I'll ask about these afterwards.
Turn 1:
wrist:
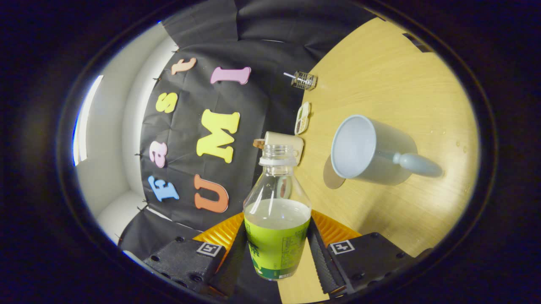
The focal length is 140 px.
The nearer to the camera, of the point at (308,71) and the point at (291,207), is the point at (291,207).
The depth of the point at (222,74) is 72.0cm.
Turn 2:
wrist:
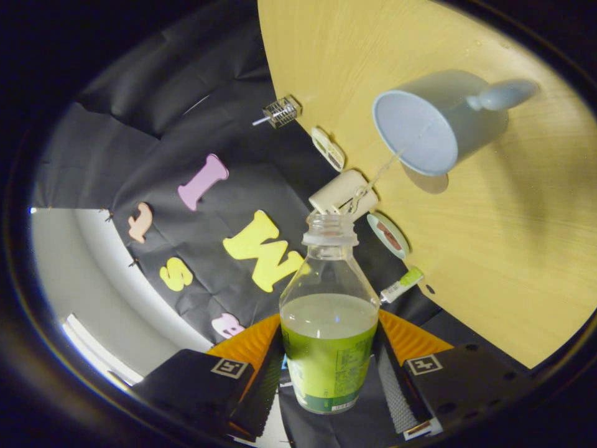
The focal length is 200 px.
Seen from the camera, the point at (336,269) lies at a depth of 10.0cm.
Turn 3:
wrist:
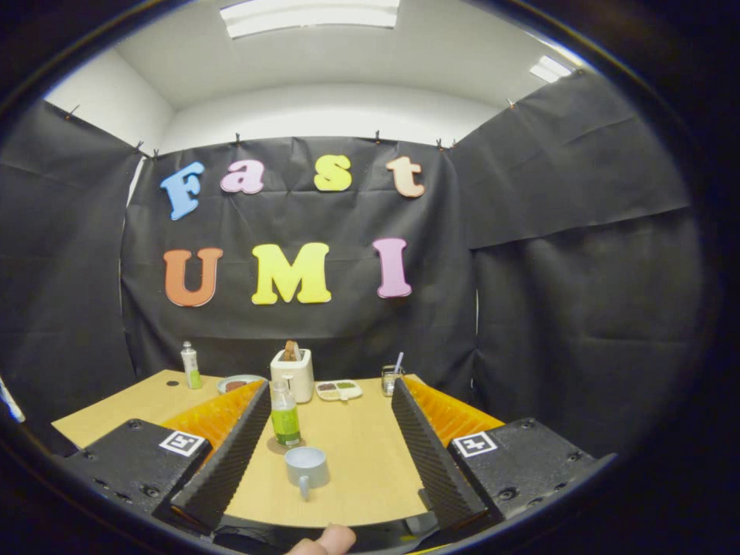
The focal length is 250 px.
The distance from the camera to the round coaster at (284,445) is 42.4cm.
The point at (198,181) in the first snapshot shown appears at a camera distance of 88.5cm.
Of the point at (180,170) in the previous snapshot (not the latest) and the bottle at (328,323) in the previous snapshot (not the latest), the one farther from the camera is the point at (180,170) in the previous snapshot (not the latest).
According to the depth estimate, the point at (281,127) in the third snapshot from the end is 79.3cm from the camera.
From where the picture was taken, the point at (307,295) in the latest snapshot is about 102.6cm away.
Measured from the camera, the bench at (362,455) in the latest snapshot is 40.8cm away.
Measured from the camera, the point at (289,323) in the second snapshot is 9.6cm away.
